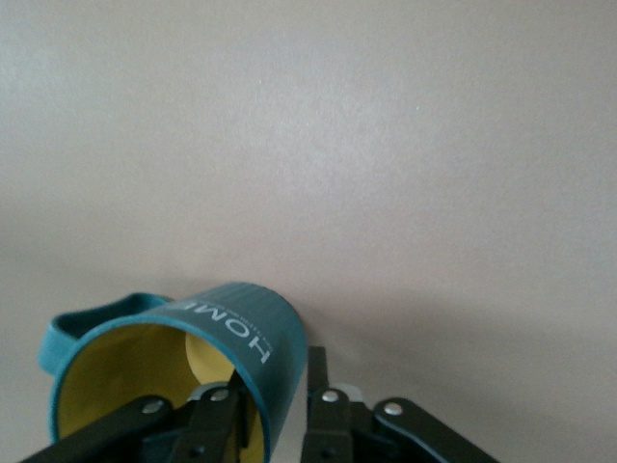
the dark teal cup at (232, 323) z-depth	148 millimetres.
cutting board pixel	Not visible.
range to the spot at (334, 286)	210 millimetres.
